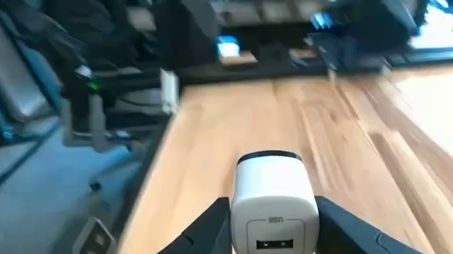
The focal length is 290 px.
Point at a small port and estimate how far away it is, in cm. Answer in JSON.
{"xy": [262, 243], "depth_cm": 9.4}
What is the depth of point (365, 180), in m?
0.349
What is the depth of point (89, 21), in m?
1.092
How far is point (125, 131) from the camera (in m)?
1.234
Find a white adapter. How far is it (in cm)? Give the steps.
Location: (274, 212)
Edge pixels: (231, 207), (316, 207)
Size in the image = 316 - 231 = 85 px
Real size ≈ 2.7 cm
Distance from the camera = focal length × real size / size in the image = 290 × 2.7 / 85 = 9.2 cm
